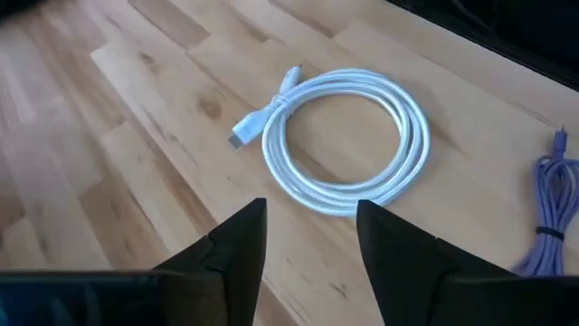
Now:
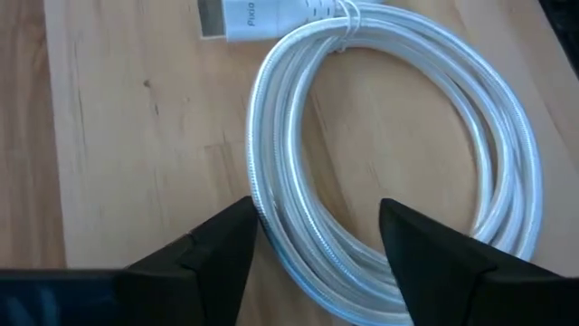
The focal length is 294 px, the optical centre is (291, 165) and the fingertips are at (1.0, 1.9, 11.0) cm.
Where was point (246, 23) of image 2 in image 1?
[248, 134]
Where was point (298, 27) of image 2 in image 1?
[267, 122]
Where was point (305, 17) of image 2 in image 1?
[267, 116]
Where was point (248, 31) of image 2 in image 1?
[250, 136]
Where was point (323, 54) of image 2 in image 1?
[284, 123]
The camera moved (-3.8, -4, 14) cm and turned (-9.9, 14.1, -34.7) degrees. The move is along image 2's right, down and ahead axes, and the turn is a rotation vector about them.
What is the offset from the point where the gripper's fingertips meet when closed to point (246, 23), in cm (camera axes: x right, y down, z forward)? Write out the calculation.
In image 1: (248, 134)
Lens distortion: too large to triangulate
Depth ≈ 12.0 cm
Right of the camera = (x − centre x) × depth / focal length = (246 − 291) × 12.0 / 294 = -1.8 cm
Down from the camera = (y − centre y) × depth / focal length = (23 − 165) × 12.0 / 294 = -5.8 cm
Offset = (right, down, depth) − fingertips = (-1.8, -5.8, 12.0) − (1.0, 1.9, 11.0) = (-2.8, -7.7, 1.0) cm
Between the fingers? no
